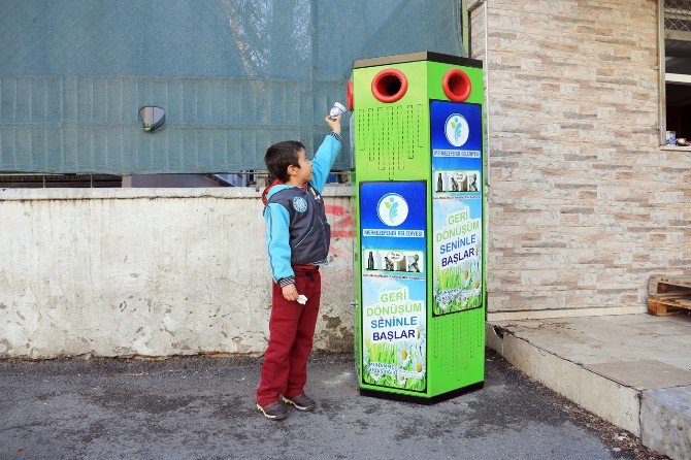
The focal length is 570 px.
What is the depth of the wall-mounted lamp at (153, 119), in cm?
457.0
